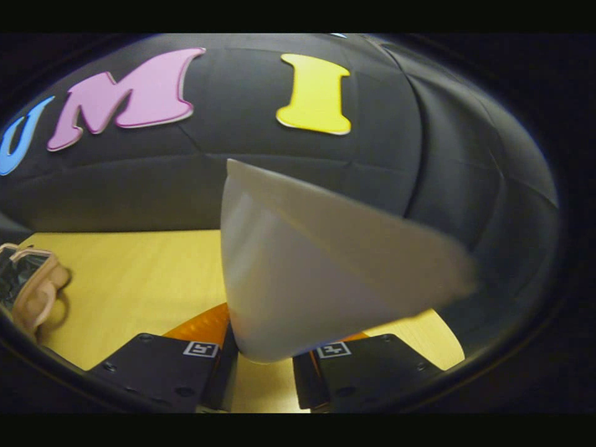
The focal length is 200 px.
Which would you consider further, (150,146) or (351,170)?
(351,170)

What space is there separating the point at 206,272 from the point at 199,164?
0.222 m

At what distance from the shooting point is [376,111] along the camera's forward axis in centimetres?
39.8

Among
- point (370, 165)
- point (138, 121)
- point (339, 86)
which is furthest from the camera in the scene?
point (370, 165)

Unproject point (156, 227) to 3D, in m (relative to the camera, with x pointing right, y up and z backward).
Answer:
(-0.314, -0.009, -0.362)

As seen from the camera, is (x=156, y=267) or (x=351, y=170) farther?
(x=351, y=170)

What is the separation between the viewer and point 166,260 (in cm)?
29.1

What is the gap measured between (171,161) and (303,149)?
0.262 m

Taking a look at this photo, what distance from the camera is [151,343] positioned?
5.4cm

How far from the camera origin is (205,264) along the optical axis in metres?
0.301

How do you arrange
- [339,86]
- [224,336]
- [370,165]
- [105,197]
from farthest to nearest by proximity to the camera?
1. [370,165]
2. [339,86]
3. [105,197]
4. [224,336]

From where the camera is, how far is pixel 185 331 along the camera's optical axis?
79mm

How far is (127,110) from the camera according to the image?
0.653ft

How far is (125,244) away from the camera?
30.6 cm

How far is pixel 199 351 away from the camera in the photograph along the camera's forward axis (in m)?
0.060

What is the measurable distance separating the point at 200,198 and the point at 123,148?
0.667ft

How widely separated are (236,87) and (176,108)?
0.118 meters

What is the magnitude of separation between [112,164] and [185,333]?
39.2 centimetres

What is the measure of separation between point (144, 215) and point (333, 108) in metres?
0.484

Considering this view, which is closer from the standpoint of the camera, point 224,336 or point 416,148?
point 224,336

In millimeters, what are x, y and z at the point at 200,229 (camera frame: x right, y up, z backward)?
(-216, -14, -406)

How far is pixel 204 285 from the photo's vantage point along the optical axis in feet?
0.829

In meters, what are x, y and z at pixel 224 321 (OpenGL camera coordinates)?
(-0.041, -0.066, -0.098)
